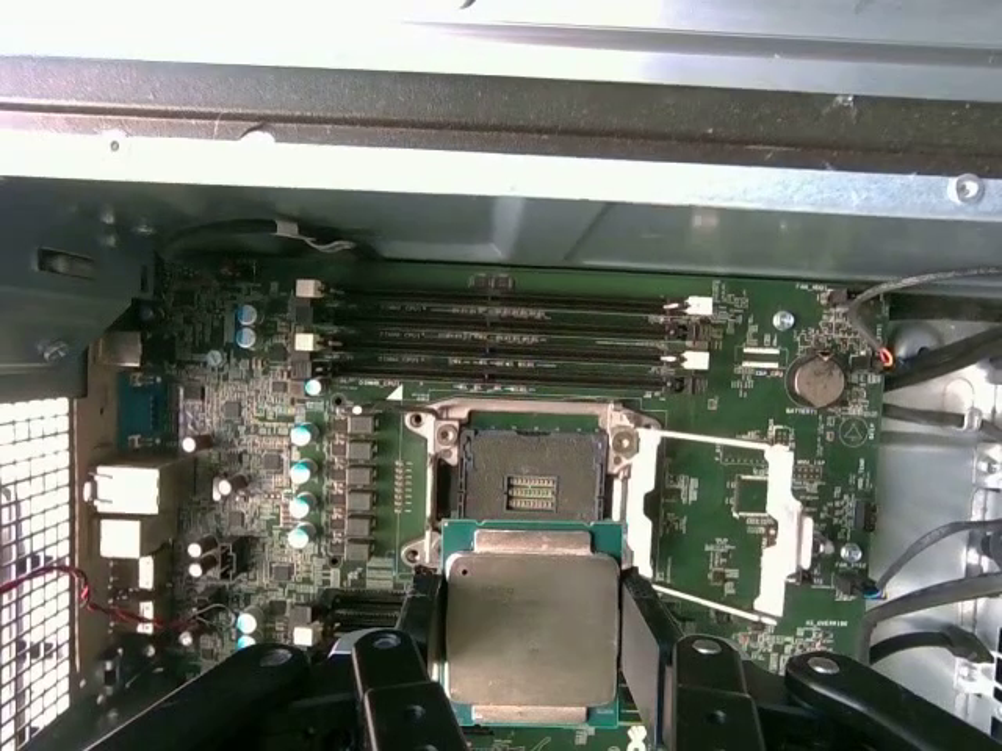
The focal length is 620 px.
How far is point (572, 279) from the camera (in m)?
0.250
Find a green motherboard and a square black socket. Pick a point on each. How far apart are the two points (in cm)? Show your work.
Green motherboard: pixel (234, 517), depth: about 25.6 cm
Square black socket: pixel (531, 493), depth: about 25.3 cm
Difference across the image: about 12.3 cm
Depth difference = 25.6 - 25.3 = 0.3 cm
Total distance = sqrt(difference across the image^2 + depth difference^2) = sqrt(12.3^2 + 0.3^2) = 12.3 cm
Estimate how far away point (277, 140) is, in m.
0.100
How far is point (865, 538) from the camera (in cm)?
25.8
